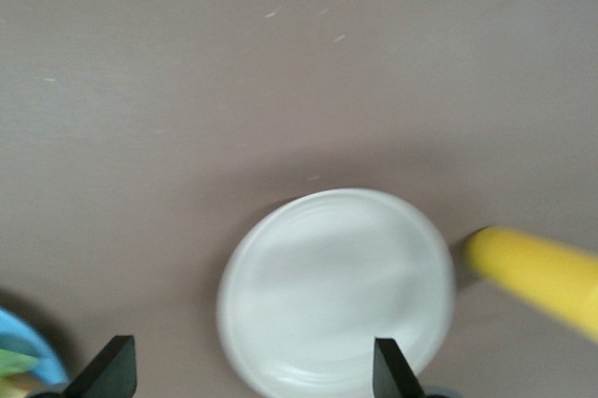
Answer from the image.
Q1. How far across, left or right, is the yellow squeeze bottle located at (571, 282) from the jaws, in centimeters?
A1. right: 20.9

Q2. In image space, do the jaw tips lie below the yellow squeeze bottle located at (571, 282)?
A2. yes

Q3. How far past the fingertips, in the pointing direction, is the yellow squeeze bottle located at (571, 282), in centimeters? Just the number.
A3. 11.1

